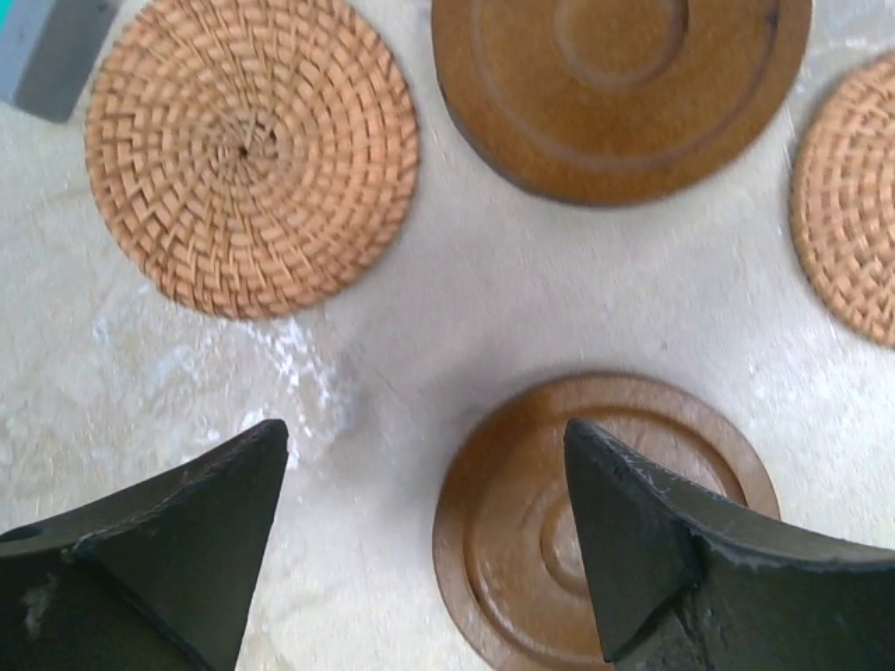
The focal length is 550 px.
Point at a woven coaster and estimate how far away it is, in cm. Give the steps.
Position in the image: (253, 146)
Edges: (87, 158), (417, 158)
Size in the image = 417 − 87 = 330 px
Real size ≈ 10.7 cm
Distance from the camera = focal length × real size ÷ size in the image = 550 × 10.7 ÷ 330 = 17.8 cm
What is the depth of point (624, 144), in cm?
16.3
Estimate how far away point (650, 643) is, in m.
0.087
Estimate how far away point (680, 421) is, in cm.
17.2
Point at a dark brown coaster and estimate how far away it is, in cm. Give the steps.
Position in the image: (607, 101)
Edges: (446, 102), (781, 102)
Size in the image = 781 − 446 = 335 px
Real size ≈ 9.8 cm
Distance from the camera = focal length × real size ÷ size in the image = 550 × 9.8 ÷ 335 = 16.1 cm
